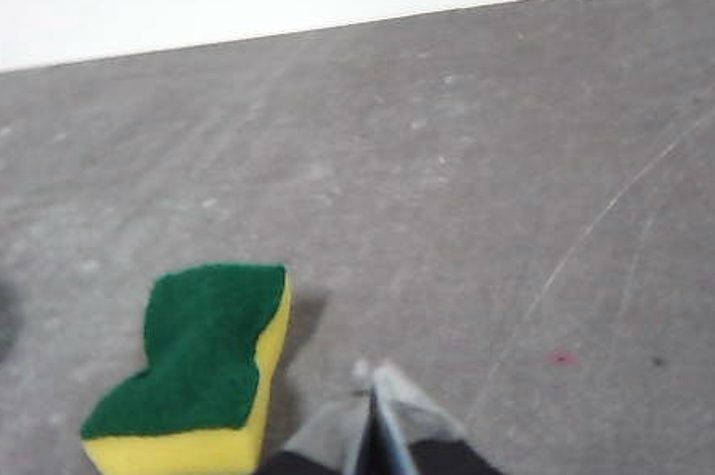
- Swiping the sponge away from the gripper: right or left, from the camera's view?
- left
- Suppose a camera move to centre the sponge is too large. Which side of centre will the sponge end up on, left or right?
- right
